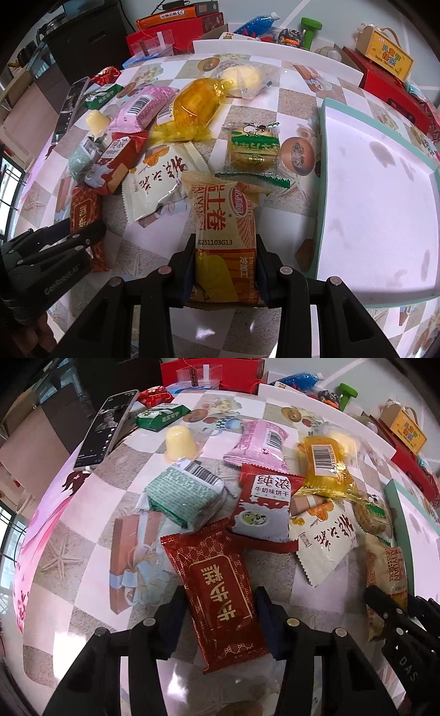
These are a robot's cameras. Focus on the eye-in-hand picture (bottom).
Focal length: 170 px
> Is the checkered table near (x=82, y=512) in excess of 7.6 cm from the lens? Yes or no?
Yes.
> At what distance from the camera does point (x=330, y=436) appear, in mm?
163 mm.
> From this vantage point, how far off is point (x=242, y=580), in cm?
11.7 cm.
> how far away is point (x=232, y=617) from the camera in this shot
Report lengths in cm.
10.8 cm.
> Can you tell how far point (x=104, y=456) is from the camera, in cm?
17.0 cm.
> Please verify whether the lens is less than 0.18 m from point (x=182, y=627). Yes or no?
Yes.
